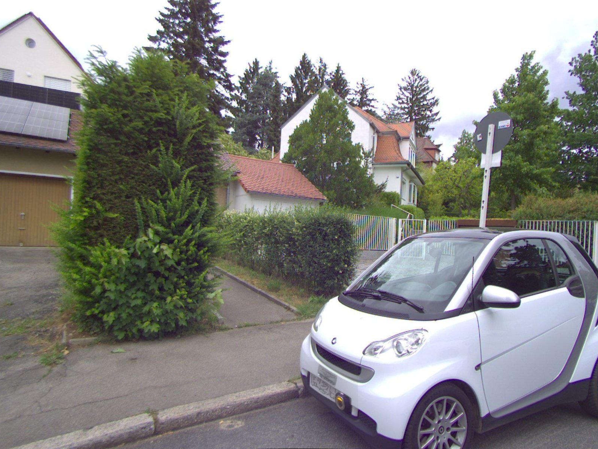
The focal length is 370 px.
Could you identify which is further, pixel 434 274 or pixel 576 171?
pixel 576 171

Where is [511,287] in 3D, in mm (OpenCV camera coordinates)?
(1965, 563, 3382)

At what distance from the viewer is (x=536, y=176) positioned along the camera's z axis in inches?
639

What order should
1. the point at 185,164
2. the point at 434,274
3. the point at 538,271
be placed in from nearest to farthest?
the point at 538,271, the point at 434,274, the point at 185,164

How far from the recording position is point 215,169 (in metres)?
5.31

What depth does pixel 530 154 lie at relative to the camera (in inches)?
690

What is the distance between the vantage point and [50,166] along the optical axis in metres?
11.5

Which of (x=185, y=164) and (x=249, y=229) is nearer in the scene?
(x=185, y=164)

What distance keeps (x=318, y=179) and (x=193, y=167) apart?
1580cm

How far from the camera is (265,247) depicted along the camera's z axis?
342 inches

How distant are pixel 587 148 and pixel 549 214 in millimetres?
17239

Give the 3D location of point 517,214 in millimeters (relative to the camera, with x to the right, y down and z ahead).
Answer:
(7993, -338, 13405)

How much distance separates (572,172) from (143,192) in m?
26.2

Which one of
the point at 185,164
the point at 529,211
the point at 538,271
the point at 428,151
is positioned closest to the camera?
the point at 538,271

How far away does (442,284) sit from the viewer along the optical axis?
4.05m

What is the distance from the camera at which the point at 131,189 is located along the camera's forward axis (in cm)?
452

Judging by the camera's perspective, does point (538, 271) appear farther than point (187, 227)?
No

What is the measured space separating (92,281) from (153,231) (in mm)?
867

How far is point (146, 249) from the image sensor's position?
445 cm

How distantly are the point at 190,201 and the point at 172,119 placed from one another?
3.27 ft

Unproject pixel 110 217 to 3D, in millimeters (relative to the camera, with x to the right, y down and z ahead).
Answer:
(-2275, -83, 4444)

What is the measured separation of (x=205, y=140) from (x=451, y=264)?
11.4ft

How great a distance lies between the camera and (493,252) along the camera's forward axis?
2780mm
